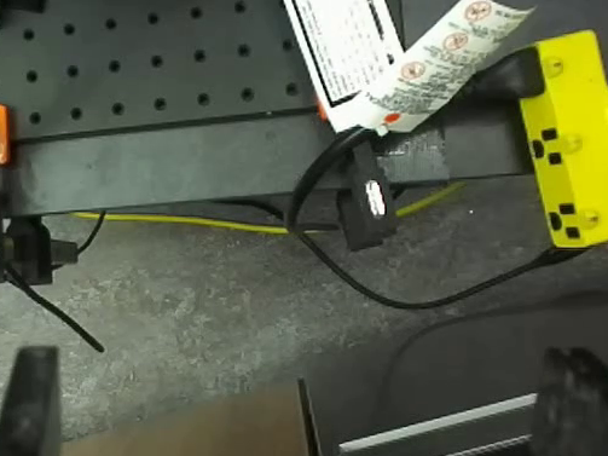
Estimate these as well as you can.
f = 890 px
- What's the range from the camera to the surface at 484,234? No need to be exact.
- 130 cm.
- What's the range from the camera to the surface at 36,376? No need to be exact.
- 13 cm.
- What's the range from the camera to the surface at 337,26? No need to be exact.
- 47 cm.
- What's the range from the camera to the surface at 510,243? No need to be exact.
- 130 cm.
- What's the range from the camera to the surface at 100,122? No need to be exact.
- 51 cm.
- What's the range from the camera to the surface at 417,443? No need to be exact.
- 61 cm.
